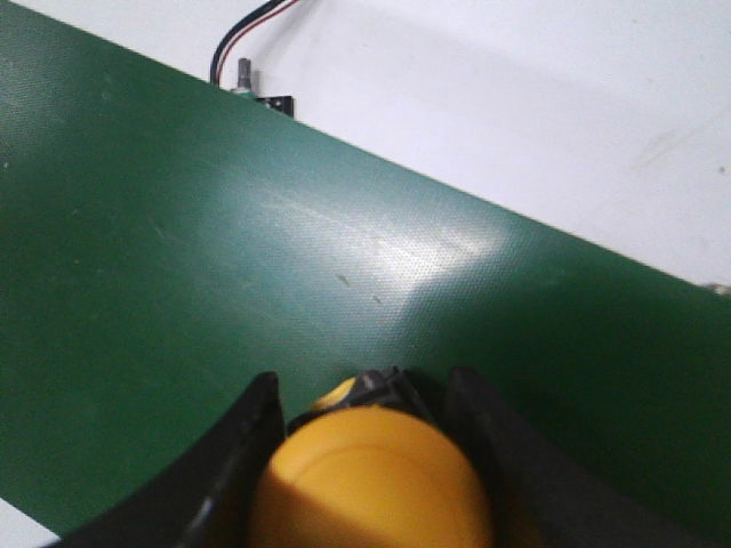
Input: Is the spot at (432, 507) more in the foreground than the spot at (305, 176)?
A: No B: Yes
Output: B
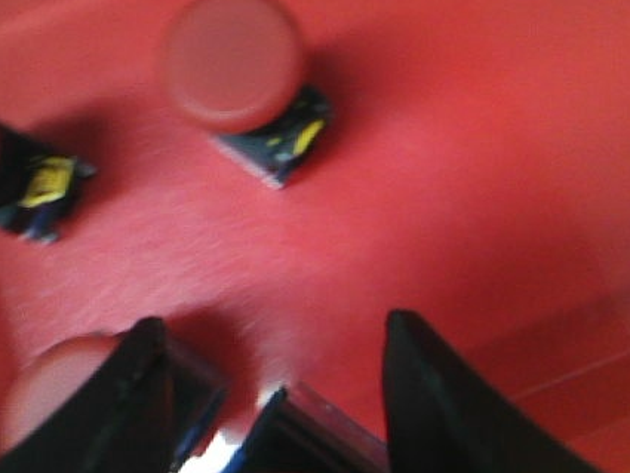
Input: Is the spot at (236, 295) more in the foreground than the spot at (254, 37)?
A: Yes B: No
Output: B
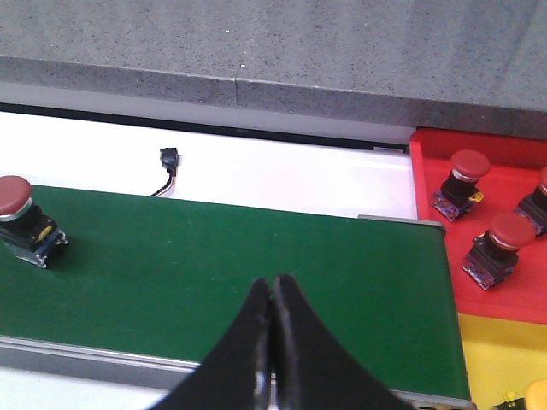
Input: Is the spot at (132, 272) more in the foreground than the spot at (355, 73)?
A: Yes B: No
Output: A
